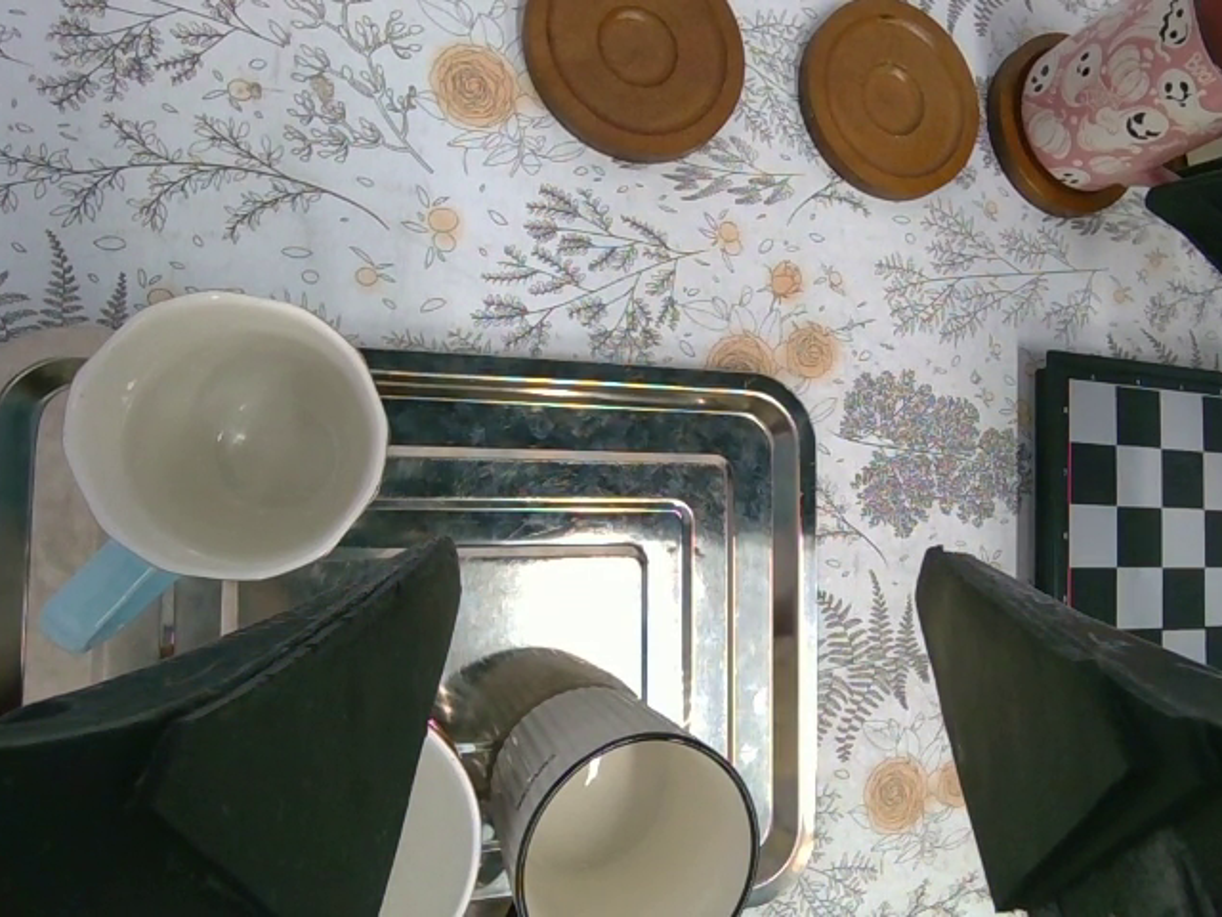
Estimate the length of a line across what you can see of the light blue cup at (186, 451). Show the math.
Real size ≈ 7.7 cm
Endpoints: (134, 318), (236, 579)
Apparent size = √((236 − 134)² + (579 − 318)²) = 280 px
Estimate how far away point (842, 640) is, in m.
0.429
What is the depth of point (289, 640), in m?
0.095
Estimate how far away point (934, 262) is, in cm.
46.1
